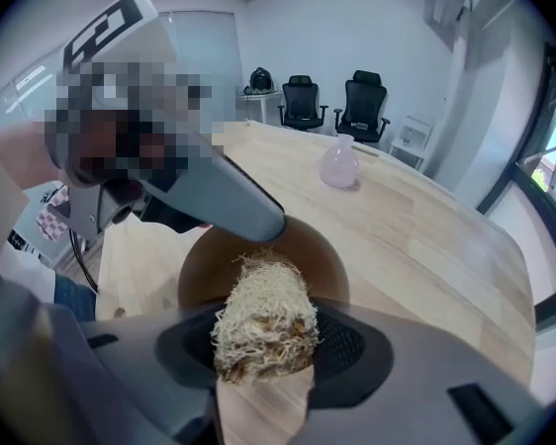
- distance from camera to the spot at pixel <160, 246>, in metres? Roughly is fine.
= 0.20
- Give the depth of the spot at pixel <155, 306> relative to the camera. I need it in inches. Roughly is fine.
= 6
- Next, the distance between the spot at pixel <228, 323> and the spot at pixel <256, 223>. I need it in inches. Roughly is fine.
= 2
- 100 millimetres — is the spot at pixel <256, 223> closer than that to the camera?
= yes
